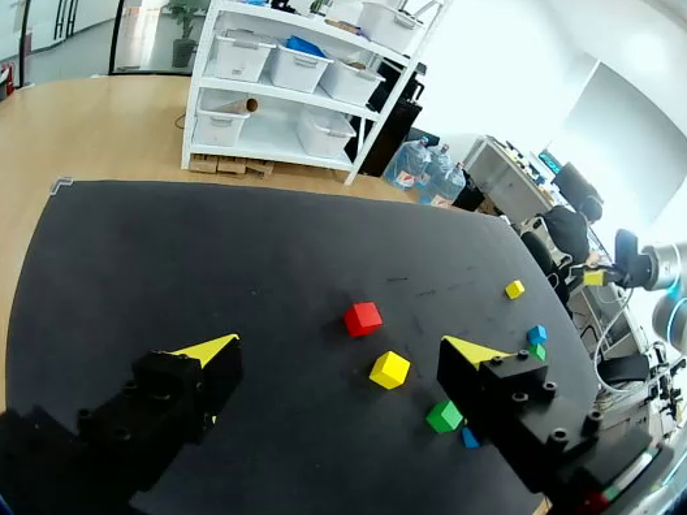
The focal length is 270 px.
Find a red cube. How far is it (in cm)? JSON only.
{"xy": [362, 319], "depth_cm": 29.8}
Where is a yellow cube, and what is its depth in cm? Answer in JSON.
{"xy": [392, 367], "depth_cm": 26.9}
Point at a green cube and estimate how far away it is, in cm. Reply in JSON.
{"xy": [444, 416], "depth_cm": 24.5}
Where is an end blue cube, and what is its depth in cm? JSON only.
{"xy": [536, 337], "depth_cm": 42.9}
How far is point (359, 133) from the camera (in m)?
1.709
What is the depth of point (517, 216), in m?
2.357
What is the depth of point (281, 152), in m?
1.483
